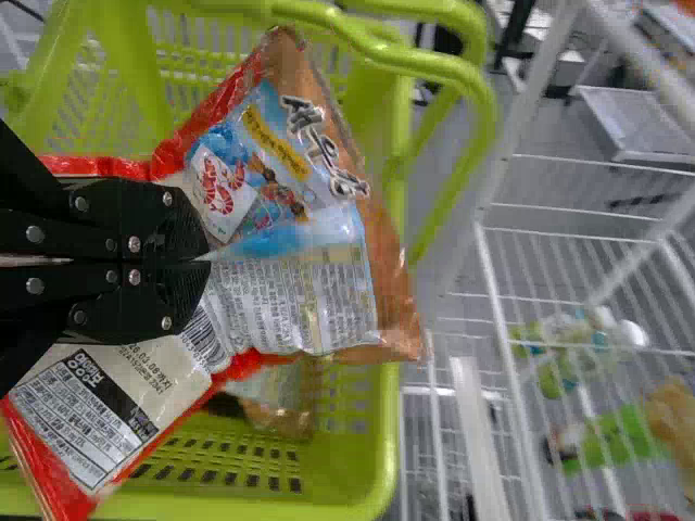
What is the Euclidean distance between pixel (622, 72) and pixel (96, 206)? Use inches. 106.7
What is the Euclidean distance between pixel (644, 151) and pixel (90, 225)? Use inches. 83.4
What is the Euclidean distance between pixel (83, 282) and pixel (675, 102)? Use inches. 11.4
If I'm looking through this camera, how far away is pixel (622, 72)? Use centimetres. 218.8
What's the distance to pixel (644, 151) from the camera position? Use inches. 68.9
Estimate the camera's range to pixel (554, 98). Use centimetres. 216.4
